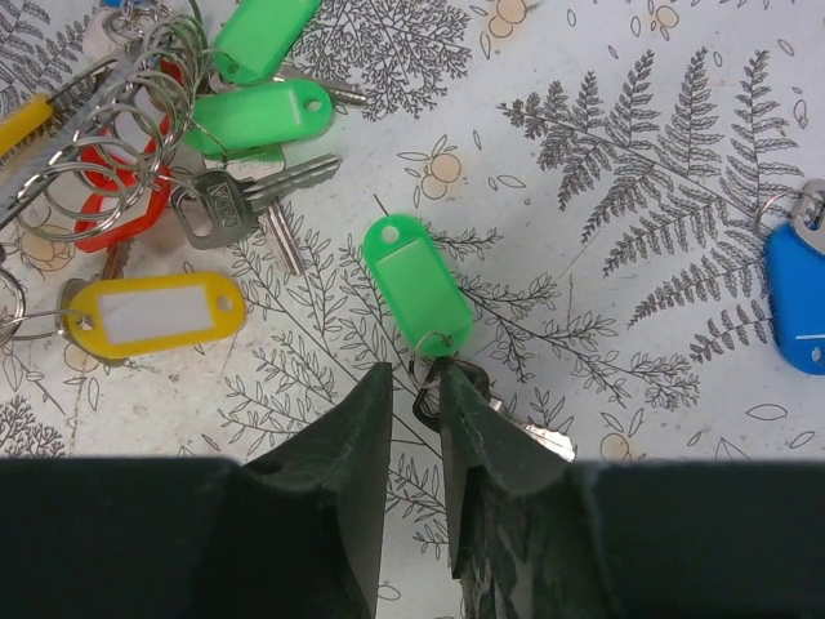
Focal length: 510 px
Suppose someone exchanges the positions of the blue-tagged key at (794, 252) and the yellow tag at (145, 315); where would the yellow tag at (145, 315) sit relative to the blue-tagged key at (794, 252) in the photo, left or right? right
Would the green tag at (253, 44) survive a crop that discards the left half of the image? no
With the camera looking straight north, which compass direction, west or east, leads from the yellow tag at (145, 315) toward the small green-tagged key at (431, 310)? east
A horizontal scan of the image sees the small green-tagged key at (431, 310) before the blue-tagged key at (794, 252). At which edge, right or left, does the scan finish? right
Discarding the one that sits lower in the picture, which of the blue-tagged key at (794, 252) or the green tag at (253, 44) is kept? the green tag
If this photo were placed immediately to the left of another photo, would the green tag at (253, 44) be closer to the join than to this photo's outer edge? no
